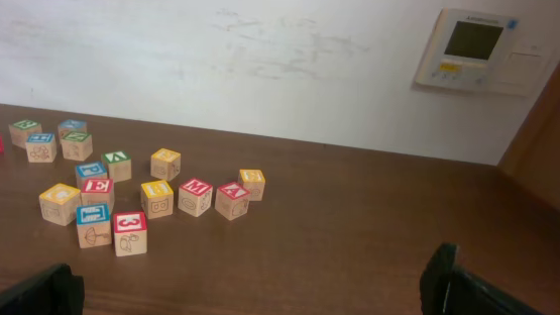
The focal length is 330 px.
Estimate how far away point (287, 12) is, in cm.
53.0
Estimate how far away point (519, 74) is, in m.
0.575
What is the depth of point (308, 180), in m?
0.512
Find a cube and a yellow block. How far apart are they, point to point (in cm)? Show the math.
Cube: pixel (129, 221), depth ≈ 32.5 cm
Yellow block: pixel (155, 189), depth ≈ 38.2 cm
Difference in the image plane ≈ 3.0 cm
Depth difference = 38.2 - 32.5 = 5.7 cm
Straight-line distance = sqrt(difference in the image plane^2 + depth difference^2) = sqrt(3.0^2 + 5.7^2) = 6.4 cm
